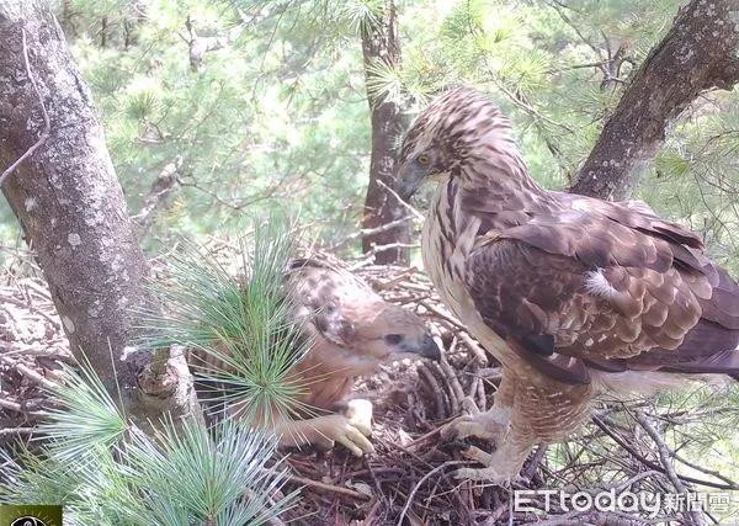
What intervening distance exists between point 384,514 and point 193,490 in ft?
3.32

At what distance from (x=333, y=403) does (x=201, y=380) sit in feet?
2.36

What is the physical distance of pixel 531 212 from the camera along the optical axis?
231cm

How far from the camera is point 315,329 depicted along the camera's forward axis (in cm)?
240

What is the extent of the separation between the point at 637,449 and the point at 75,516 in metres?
2.07

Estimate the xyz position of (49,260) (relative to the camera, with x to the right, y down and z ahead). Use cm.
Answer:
(-79, -1, 180)

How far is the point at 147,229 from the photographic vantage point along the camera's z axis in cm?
514

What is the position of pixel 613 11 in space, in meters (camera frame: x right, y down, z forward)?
(1.37, -1.41, 4.09)

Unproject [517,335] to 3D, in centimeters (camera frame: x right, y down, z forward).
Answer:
(44, 22, 219)

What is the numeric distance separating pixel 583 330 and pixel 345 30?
2.38m

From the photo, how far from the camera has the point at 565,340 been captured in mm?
2219

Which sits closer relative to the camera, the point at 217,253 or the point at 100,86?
the point at 217,253

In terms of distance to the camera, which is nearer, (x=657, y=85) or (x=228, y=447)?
(x=228, y=447)

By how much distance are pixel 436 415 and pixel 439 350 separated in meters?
0.47

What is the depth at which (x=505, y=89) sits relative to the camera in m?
3.09

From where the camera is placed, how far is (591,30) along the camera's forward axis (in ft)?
14.9

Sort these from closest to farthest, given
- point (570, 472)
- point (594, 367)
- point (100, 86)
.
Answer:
point (594, 367), point (570, 472), point (100, 86)

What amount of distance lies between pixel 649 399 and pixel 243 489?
79.1 inches

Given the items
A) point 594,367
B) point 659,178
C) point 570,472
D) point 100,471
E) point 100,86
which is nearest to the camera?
point 100,471

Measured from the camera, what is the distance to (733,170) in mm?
3232

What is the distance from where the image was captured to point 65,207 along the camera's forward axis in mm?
1752

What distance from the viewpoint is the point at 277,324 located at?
5.69ft
